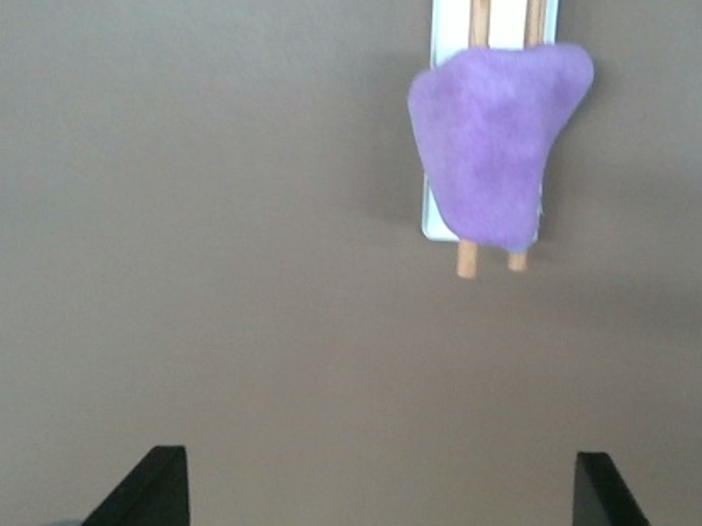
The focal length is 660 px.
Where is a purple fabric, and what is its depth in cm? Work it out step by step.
Pixel: (492, 111)
Edge pixels: (449, 226), (513, 51)
Apparent span = sqrt((513 - 449)^2 + (226 - 51)^2) = 186 px
Real span ≈ 13.1 cm
Depth = focal length * real span / apparent span = 660 * 13.1 / 186 = 46.5 cm
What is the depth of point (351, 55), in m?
0.582
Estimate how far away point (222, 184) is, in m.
0.613
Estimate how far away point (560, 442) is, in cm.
65.4
